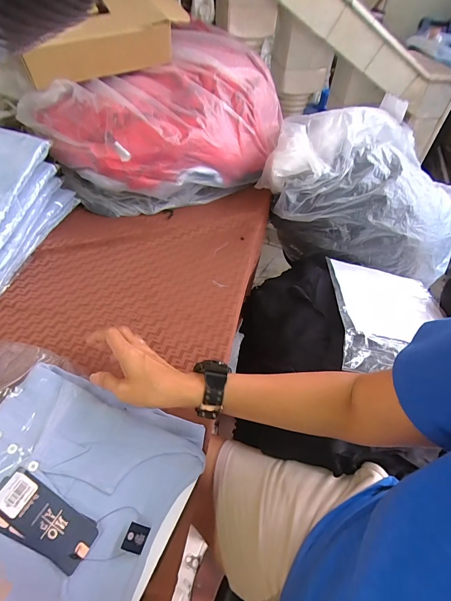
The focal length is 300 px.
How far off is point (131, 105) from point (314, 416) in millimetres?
598

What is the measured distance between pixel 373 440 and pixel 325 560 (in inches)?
5.41

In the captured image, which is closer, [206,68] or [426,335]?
[426,335]

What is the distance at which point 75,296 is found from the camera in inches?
22.49

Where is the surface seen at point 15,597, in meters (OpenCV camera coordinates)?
(-0.205, 0.290, 0.298)

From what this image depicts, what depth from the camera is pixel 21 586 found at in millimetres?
302

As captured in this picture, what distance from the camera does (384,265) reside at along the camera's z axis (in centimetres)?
70.0

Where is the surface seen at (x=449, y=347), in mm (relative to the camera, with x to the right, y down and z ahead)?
(186, 39, 254)

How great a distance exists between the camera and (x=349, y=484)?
1.479 feet

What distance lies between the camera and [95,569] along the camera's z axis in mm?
314

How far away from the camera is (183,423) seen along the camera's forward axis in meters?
0.421

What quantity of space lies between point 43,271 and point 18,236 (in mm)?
80

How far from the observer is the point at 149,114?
1.862 ft

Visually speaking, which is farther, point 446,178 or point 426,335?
point 446,178

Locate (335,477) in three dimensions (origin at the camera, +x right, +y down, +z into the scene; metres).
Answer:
(0.168, 0.270, 0.465)

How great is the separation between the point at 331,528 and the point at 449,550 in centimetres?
21.1

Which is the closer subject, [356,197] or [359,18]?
[356,197]

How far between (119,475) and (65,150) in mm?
579

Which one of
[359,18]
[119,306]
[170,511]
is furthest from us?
[359,18]

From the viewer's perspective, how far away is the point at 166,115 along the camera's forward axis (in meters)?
0.579

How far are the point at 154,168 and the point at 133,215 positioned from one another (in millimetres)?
137

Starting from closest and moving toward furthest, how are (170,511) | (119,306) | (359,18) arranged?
(170,511) < (119,306) < (359,18)

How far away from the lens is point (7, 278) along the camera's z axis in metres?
0.542
